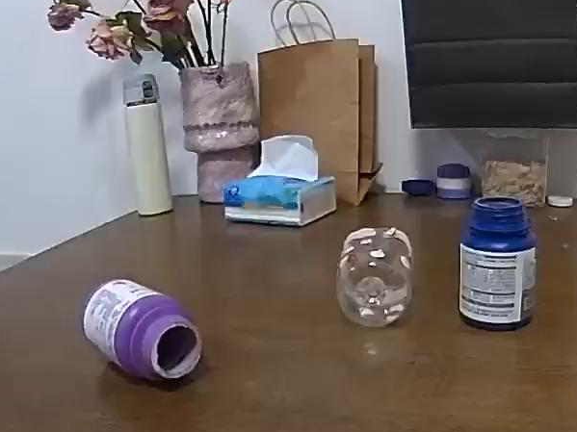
In this shot, the vertical image direction of the purple bottle located at [142, 331] with respect to the blue bottle located at [496, 264] is down.
To reach the blue bottle located at [496, 264], the purple bottle located at [142, 331] would have to move horizontally in the image, toward the right.
